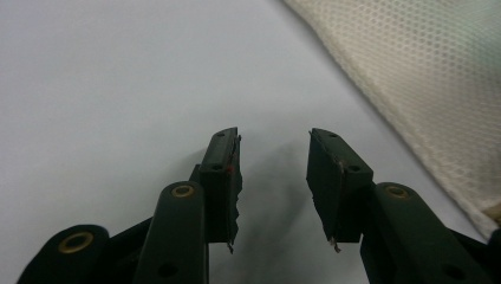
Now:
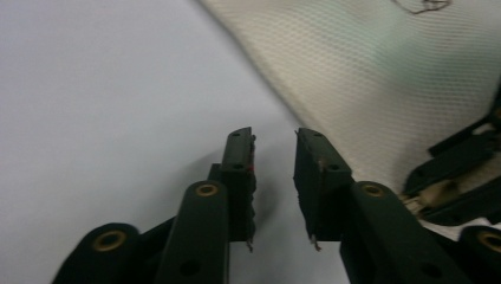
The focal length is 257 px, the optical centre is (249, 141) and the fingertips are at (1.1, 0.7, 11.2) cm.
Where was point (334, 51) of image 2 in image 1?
[421, 38]
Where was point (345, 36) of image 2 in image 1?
[433, 21]
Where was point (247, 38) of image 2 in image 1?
[322, 24]
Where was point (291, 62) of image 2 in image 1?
[371, 50]
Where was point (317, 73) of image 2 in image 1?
[400, 62]
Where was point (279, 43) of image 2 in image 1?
[358, 29]
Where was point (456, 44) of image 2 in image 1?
out of view
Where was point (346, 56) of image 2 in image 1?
[435, 43]
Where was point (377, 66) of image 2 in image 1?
[471, 55]
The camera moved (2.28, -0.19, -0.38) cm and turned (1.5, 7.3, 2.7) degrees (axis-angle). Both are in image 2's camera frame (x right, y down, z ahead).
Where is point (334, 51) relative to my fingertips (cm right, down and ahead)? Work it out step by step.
Match in image 1: (421, 38)
Lens distortion: small
With the camera's turn undone = (421, 38) rotated by (-1.5, -7.3, -2.7) degrees = (371, 46)
Shift in x = 371 - 334 = 37 px
Pixels from centre = 371 - 249 = 122 px
Depth = (focal length · move right - pixels from centre · move ahead) / shift = (257 · 2.28 - 122 · (-0.38)) / 37 = (585.96 - (-46.36)) / 37 = 632.32 / 37 = 17.1 cm
Right of the camera = (x - centre x) · depth / focal length = (334 - 249) · 17.1 / 257 = 5.7 cm
Down from the camera = (y - centre y) · depth / focal length = (51 - 141) · 17.1 / 257 = -6.0 cm
Offset = (right, down, depth) - fingertips = (5.7, -6.0, 17.1) - (1.1, 0.7, 11.2) = (4.6, -6.7, 5.9) cm
Is that point where the fingertips would close? no
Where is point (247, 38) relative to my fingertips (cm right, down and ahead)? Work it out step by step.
Match in image 1: (322, 24)
Lens distortion: small
With the camera's turn undone = (322, 24) rotated by (-1.5, -7.3, -2.7) degrees = (282, 32)
Shift in x = 282 - 247 = 35 px
Pixels from centre = 282 - 249 = 33 px
Depth = (focal length · move right - pixels from centre · move ahead) / shift = (257 · 2.28 - 33 · (-0.38)) / 35 = (585.96 - (-12.54)) / 35 = 598.5 / 35 = 17.1 cm
Right of the camera = (x - centre x) · depth / focal length = (247 - 249) · 17.1 / 257 = -0.1 cm
Down from the camera = (y - centre y) · depth / focal length = (38 - 141) · 17.1 / 257 = -6.9 cm
Offset = (right, down, depth) - fingertips = (-0.1, -6.9, 17.1) - (1.1, 0.7, 11.2) = (-1.2, -7.6, 5.9) cm
Is that point where the fingertips would close? no
